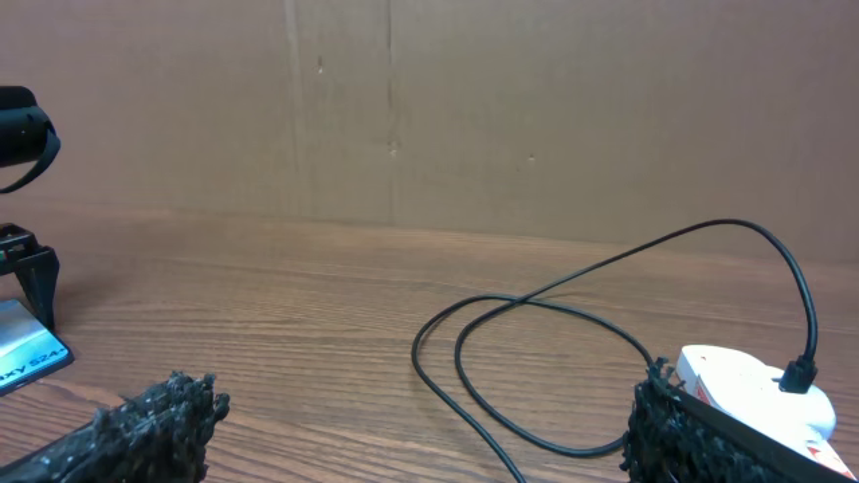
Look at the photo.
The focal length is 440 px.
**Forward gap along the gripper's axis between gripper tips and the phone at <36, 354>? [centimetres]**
Around 22.8 cm to go.

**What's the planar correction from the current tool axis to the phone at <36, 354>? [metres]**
Go 0.342 m left and 0.178 m down.

